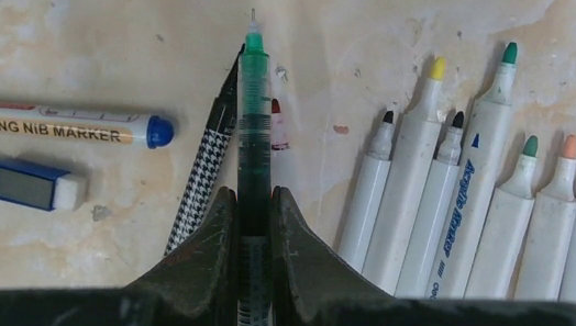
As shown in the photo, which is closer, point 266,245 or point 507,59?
point 266,245

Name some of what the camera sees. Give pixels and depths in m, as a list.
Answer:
- green pen (254,98): 0.128 m
- houndstooth pen (206,176): 0.168 m
- blue cap (20,181): 0.163 m

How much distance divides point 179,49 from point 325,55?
5.1cm

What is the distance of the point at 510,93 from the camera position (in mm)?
155

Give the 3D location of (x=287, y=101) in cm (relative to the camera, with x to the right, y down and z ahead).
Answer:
(0.0, -2.1, 16.4)

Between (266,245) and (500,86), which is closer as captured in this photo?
(266,245)

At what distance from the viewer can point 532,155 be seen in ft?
0.522

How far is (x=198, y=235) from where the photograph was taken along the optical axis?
10.3cm

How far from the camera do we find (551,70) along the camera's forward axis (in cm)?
15.8

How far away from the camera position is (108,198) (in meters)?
0.174

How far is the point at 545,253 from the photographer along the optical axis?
162mm

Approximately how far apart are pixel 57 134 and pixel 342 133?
0.320ft

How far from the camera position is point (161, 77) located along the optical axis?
164mm

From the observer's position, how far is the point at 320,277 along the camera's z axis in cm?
8.2

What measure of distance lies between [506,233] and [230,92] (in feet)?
0.340

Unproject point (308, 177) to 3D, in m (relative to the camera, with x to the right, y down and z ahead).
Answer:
(0.007, 0.005, 0.168)

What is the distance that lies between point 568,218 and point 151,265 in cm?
14.5

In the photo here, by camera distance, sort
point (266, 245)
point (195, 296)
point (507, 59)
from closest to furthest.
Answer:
point (195, 296) → point (266, 245) → point (507, 59)
